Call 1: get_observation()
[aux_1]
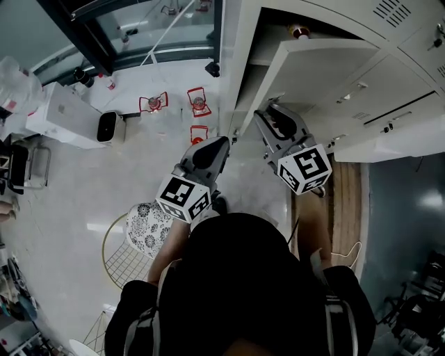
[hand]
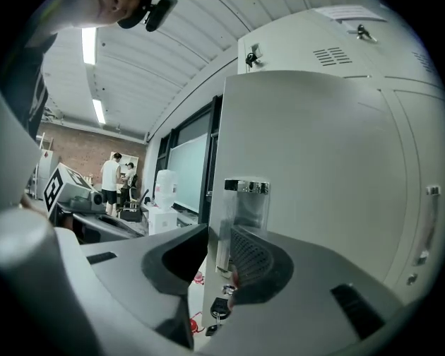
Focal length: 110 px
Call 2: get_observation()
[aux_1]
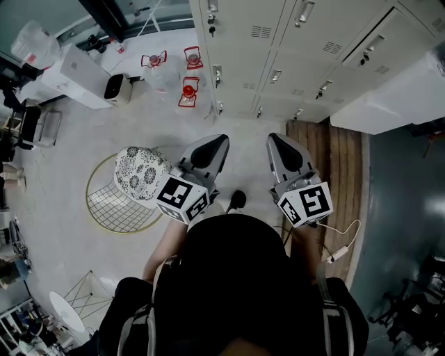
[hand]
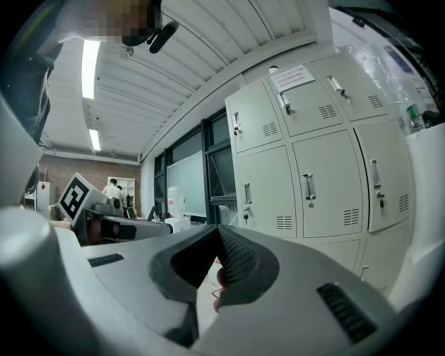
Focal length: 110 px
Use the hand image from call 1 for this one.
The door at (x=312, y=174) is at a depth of 0.09 m.
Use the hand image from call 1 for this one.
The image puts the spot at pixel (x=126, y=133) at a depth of 2.93 m.
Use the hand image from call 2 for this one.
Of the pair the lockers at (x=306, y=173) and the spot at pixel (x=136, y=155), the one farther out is the spot at pixel (x=136, y=155).
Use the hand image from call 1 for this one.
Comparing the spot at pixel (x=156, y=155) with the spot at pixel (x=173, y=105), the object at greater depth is the spot at pixel (x=156, y=155).
